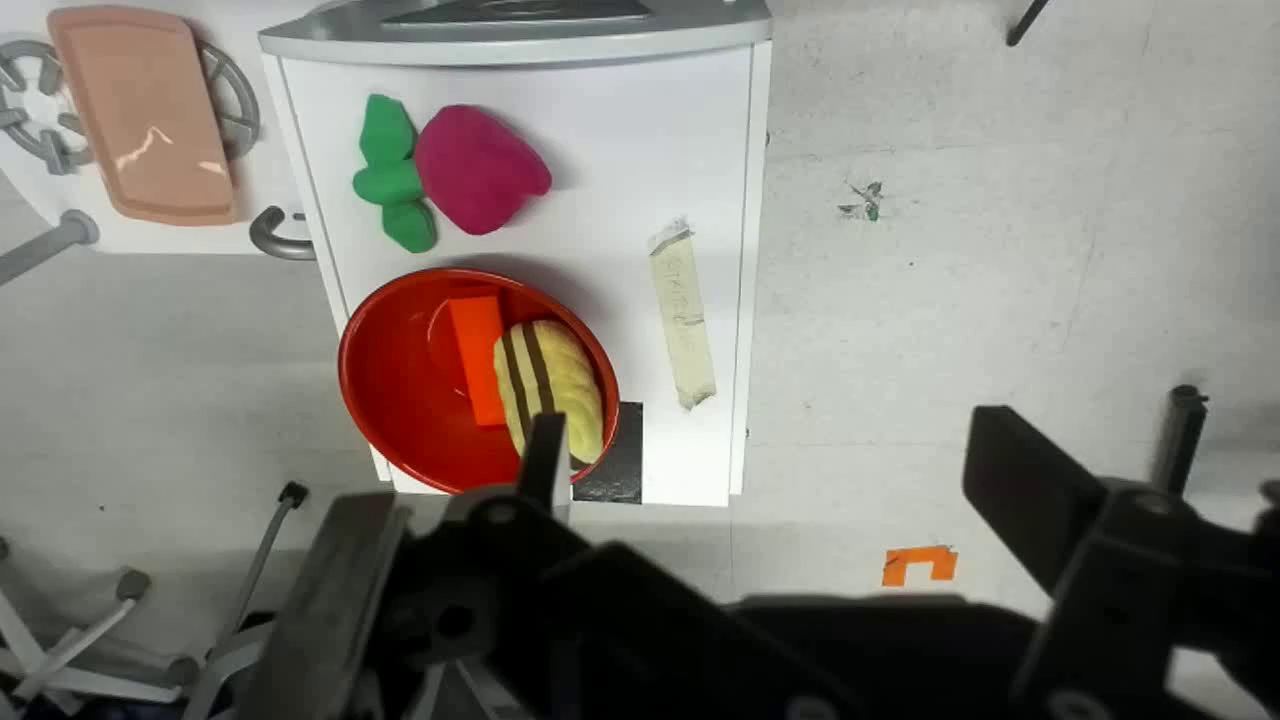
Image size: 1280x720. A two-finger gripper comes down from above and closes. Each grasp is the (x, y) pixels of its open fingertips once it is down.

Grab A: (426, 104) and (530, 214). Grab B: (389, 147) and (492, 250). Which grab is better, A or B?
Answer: A

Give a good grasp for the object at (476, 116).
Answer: [[420, 95], [537, 221]]

